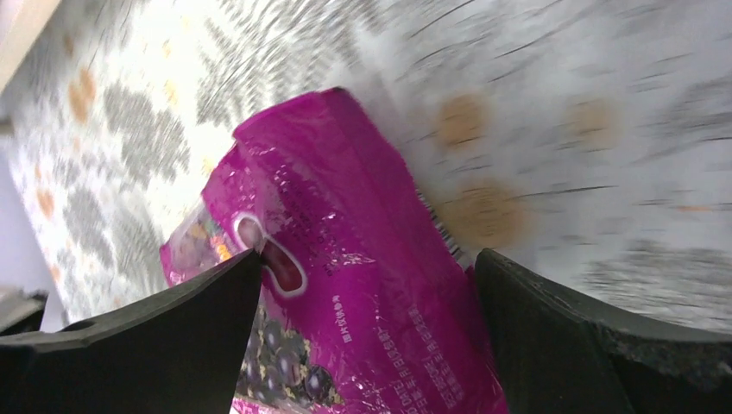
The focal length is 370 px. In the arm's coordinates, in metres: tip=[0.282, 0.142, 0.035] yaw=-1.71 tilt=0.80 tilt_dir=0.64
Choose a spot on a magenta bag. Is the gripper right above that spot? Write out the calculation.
Magenta bag: at (369, 340)
Going straight down, the gripper lands at: (367, 257)
Error right in the image: about 0.022 m
Error up in the image: about -0.011 m
Image right, in the arm's axes = (cos(yaw), sin(yaw)) = (cos(-1.71), sin(-1.71)) = (-0.139, -0.990)
Image up, in the arm's axes = (-sin(yaw), cos(yaw)) = (0.990, -0.139)
Move = error right * image right + error up * image up = 0.022 * (-0.139, -0.990) + (-0.011) * (0.990, -0.139) = (-0.014, -0.020) m
Target = tip + move = (0.282, 0.142) + (-0.014, -0.020) = (0.268, 0.122) m
Distance to move = sqrt((-0.014)^2 + (-0.020)^2) = 0.024 m
Lined up (within 0.02 m)? 0.024 >= 0.02, so no
